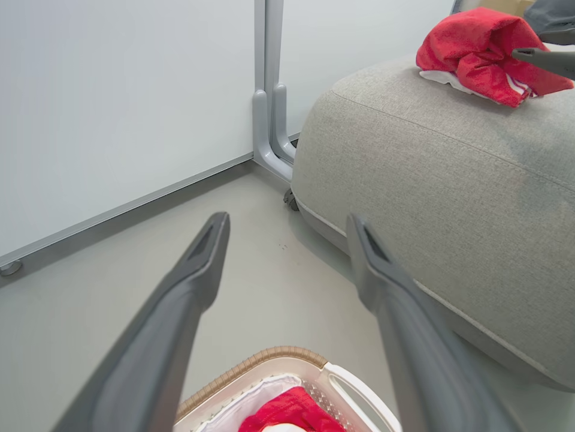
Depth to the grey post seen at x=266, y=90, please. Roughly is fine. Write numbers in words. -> Seventy centimetres.
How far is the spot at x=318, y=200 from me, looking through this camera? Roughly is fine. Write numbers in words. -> Fifty-two centimetres.
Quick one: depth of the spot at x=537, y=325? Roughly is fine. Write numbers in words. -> Thirty-five centimetres.
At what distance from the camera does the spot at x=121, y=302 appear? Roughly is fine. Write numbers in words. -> Fifty-one centimetres.
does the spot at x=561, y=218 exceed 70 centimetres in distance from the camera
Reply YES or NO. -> NO.
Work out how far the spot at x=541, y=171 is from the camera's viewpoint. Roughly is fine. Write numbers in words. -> Thirty-one centimetres.
